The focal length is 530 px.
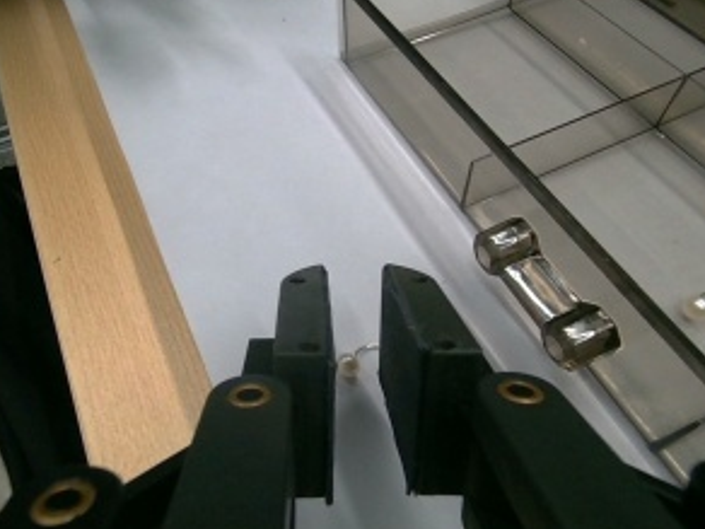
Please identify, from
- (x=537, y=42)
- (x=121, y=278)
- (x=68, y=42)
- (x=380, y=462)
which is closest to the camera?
(x=380, y=462)

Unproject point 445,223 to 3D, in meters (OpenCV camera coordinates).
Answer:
(0.025, -0.011, 0.145)

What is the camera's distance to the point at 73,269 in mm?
159

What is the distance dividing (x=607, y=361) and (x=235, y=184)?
0.107 meters

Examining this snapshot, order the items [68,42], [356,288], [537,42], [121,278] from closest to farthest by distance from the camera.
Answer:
1. [356,288]
2. [121,278]
3. [537,42]
4. [68,42]

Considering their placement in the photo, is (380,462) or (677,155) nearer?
(380,462)

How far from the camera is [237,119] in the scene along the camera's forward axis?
6.64 inches

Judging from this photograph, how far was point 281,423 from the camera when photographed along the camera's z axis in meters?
0.059

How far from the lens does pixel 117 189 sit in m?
0.178

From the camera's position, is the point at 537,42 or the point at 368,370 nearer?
the point at 368,370

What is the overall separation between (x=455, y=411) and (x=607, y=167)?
0.112 meters

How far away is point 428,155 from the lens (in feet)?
0.503

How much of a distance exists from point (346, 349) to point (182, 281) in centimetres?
4.7

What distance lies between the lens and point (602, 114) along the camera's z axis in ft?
0.544

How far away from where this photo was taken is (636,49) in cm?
18.7

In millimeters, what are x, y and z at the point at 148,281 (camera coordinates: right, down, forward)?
(-63, 5, 157)

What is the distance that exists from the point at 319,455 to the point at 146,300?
0.102m

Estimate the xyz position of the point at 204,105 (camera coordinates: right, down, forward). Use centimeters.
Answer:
(-5.0, -5.3, 17.3)

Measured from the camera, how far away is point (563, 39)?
0.190 metres

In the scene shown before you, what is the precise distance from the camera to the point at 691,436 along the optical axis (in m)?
0.113

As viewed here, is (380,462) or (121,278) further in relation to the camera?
(121,278)

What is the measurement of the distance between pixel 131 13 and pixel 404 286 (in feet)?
0.598
